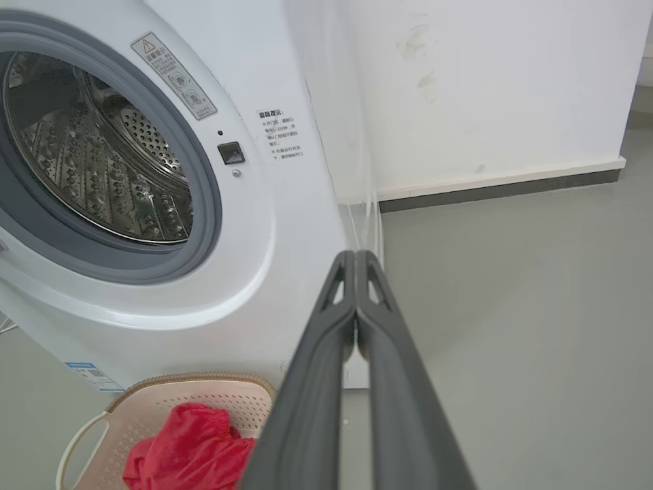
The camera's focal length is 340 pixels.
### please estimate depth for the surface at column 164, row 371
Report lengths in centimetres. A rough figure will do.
63 cm from the camera.

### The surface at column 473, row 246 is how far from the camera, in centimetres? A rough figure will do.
About 84 cm from the camera.

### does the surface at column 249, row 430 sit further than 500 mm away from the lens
Yep.

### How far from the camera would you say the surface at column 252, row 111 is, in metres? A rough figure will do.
Somewhere near 0.30 m.

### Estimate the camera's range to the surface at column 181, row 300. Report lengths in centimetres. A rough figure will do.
52 cm or so.

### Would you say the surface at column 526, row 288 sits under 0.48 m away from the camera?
Nope.

